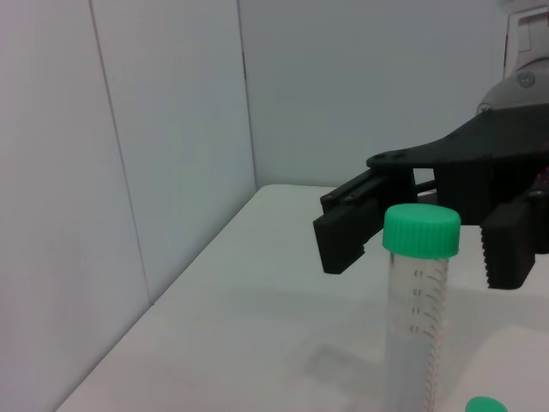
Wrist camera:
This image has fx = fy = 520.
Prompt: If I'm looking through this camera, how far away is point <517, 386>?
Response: 43.6 cm

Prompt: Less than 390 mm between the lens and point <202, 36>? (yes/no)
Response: no

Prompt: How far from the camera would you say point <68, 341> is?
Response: 45.4 cm

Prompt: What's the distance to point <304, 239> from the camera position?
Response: 70.4 cm

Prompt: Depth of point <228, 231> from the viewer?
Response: 73.9 cm

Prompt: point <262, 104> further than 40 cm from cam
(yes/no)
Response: yes

